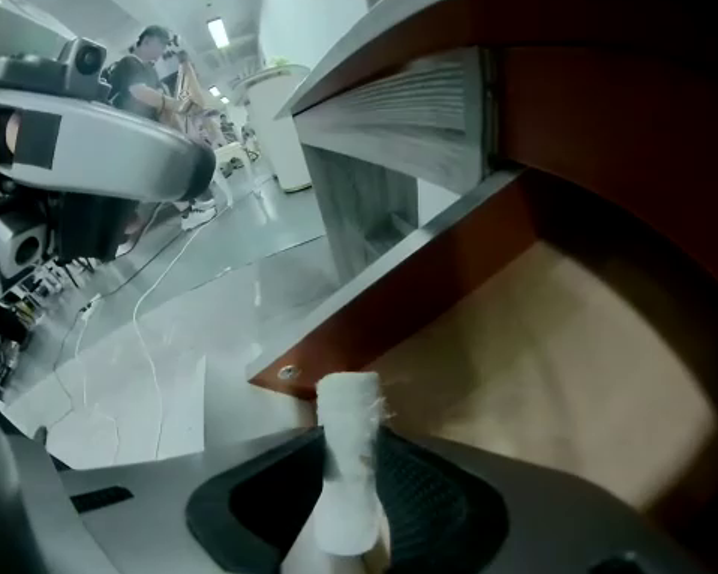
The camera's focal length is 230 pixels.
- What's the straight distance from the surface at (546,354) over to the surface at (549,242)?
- It comes to 0.072 meters.
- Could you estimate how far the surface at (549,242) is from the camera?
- About 0.119 meters.
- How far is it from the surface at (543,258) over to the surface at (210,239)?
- Approximately 1.424 meters.
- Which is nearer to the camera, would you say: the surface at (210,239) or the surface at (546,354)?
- Should be the surface at (546,354).
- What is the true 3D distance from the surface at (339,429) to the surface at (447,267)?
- 0.095 meters or so.
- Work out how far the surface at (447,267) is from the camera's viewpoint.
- Depth: 0.111 meters.
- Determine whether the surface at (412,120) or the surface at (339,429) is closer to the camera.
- The surface at (339,429) is the nearer one.
